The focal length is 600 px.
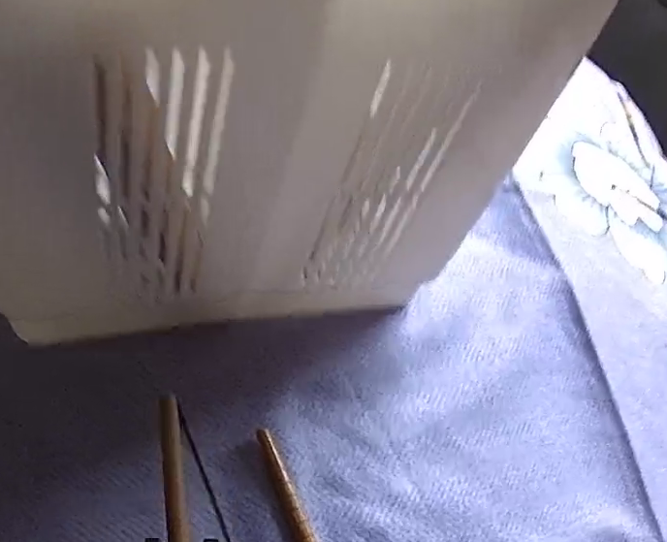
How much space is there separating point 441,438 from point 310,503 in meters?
0.05

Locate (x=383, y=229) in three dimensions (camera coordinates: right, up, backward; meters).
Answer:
(0.014, 0.011, -0.160)

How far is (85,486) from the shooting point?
0.14 m

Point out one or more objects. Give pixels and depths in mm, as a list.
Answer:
- light wooden chopstick (174, 477): 132 mm
- white slotted utensil holder (233, 70): 103 mm

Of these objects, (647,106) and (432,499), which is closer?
(432,499)

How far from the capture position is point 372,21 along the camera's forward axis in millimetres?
103

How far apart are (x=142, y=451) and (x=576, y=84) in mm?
378

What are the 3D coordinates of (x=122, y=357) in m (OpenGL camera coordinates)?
(-0.060, -0.024, -0.162)

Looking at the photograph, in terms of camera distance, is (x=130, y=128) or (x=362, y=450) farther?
(x=362, y=450)

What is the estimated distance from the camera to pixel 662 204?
328mm

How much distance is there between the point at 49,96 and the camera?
9.2 centimetres

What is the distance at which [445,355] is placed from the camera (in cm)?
19.9

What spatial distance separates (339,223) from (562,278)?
13.4cm

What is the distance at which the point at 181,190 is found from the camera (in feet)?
0.41

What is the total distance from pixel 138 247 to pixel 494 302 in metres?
0.14

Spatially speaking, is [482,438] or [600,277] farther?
[600,277]

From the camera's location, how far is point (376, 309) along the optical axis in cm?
20.0

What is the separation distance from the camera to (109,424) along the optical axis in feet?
0.49
